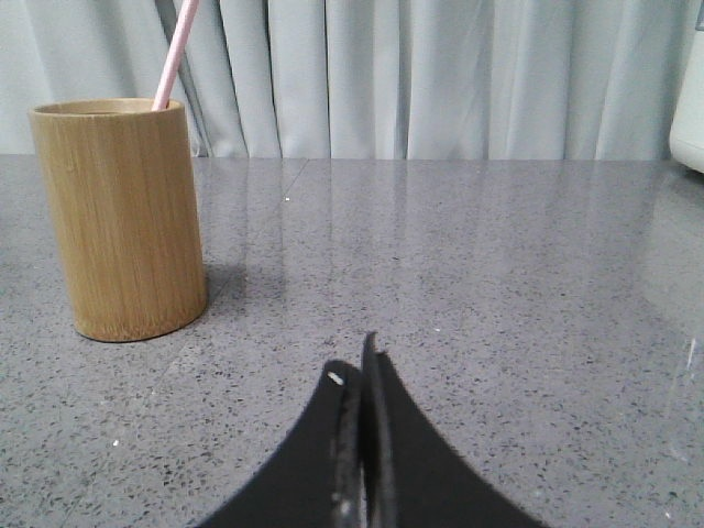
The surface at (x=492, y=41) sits 704 millimeters from the camera.
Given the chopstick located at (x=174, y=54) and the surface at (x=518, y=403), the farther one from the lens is the chopstick located at (x=174, y=54).
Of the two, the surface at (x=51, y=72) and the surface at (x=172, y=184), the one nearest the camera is the surface at (x=172, y=184).
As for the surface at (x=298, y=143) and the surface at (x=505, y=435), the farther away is the surface at (x=298, y=143).
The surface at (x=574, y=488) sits 214 millimeters from the camera.
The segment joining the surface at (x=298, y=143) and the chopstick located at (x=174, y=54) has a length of 440 millimeters.
